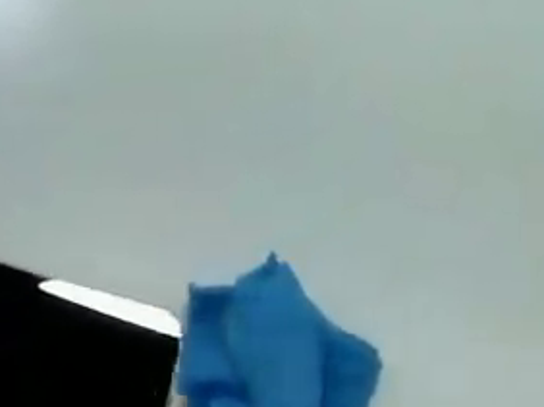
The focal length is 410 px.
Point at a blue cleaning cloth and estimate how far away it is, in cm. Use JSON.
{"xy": [269, 361], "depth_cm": 11.8}
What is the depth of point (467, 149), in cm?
19.3
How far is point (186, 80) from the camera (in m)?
0.242
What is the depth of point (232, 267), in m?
0.184
